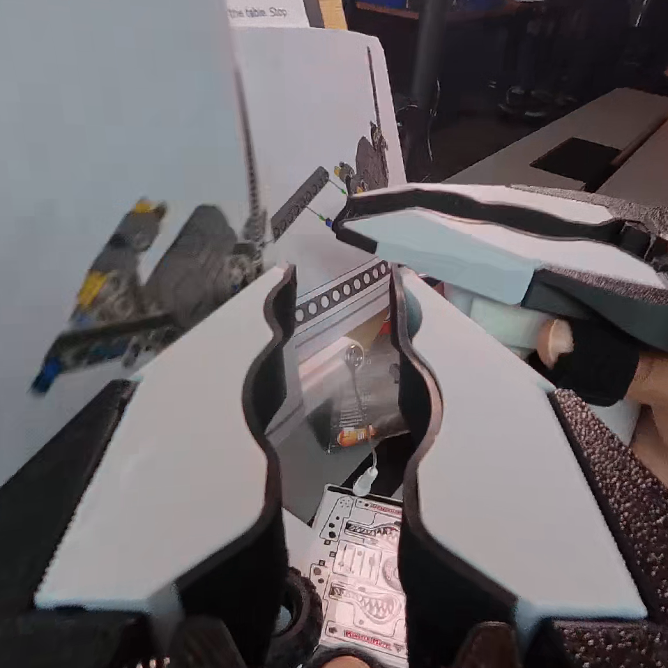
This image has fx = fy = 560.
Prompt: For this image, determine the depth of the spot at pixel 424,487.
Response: 7.7 centimetres

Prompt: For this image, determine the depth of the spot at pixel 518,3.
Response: 355.3 centimetres

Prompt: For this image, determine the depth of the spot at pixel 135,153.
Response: 14.8 centimetres

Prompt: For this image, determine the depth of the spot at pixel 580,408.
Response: 9.0 centimetres

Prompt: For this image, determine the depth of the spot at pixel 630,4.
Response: 367.1 centimetres

